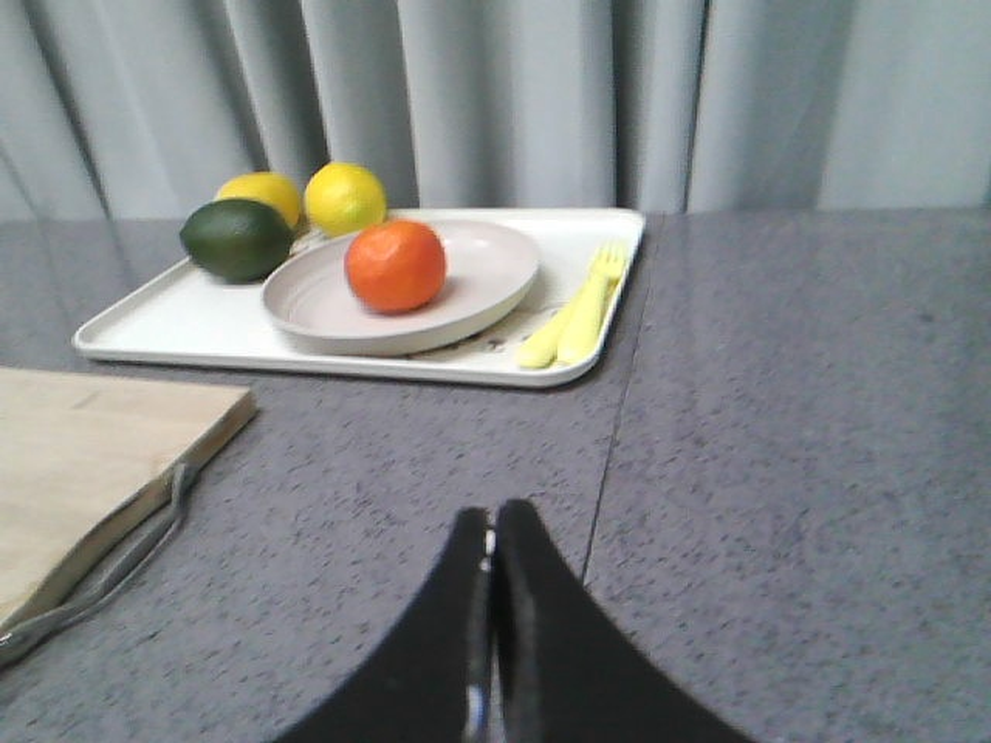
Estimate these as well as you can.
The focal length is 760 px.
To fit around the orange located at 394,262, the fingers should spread 2.7 inches.
